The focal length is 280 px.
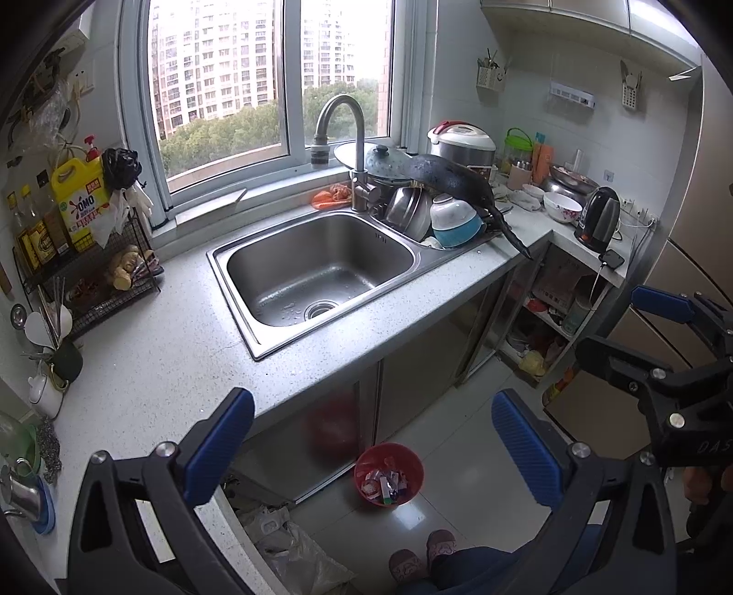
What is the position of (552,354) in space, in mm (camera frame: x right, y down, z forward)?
(812, 209, 1032)

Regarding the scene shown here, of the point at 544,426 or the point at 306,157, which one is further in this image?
the point at 306,157

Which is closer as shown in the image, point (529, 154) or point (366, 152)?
point (366, 152)

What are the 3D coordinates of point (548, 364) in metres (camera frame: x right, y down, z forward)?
(0.803, 0.259, 1.047)

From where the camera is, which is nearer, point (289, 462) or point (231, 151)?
point (289, 462)

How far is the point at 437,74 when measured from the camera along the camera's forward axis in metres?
0.755

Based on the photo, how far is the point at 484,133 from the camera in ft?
2.606

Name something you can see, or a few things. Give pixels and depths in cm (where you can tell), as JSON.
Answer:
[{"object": "blue-and-white bowl", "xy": [456, 222], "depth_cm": 60.0}, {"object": "yellow detergent jug", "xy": [78, 202]}, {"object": "speckled grey stone countertop", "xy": [151, 366], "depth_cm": 37.1}]

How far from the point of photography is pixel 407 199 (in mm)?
691

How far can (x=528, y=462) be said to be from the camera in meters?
0.072

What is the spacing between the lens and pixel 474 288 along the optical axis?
1.829 feet

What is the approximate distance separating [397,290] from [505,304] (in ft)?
2.441

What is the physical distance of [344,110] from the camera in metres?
0.828

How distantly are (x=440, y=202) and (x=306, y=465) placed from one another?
2.367 ft

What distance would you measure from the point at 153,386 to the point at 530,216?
111.4 centimetres

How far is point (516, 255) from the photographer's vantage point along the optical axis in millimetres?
629

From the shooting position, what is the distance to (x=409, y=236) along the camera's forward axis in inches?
27.81

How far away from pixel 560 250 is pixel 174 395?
1.274 meters
